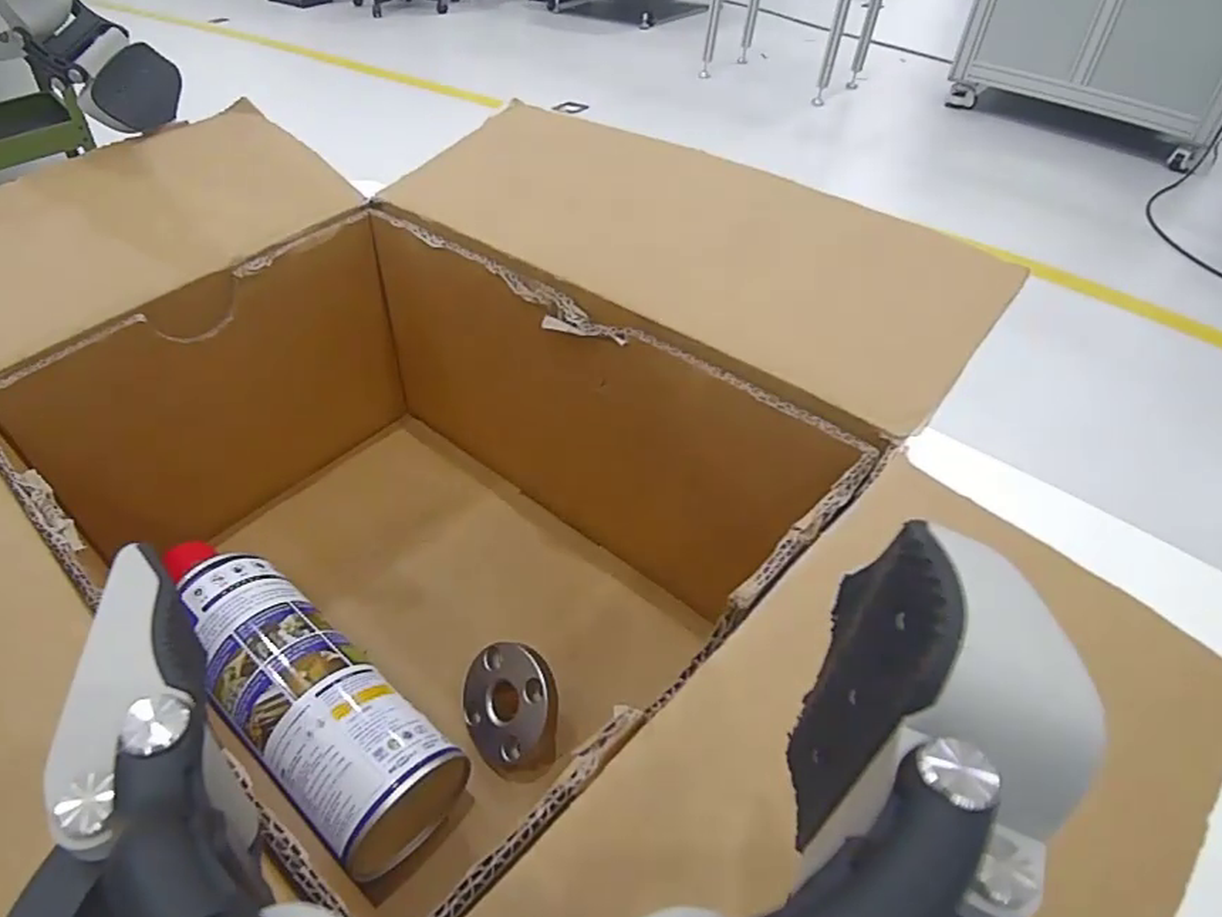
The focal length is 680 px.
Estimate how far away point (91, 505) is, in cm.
35.3
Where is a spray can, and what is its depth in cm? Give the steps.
Position in the image: (350, 751)
Endpoints: (244, 739), (356, 647)
Size in pixels = √((356 − 244)² + (739 − 647)²) = 145 px
True size ≈ 5.9 cm
Depth = focal length × true size / size in pixels = 680 × 5.9 / 145 = 27.7 cm
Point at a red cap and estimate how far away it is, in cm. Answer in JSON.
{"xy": [192, 553], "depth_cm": 35.6}
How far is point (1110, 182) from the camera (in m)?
2.323
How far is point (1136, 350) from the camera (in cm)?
165.9
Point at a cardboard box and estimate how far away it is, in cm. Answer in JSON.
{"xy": [515, 397], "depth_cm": 39.0}
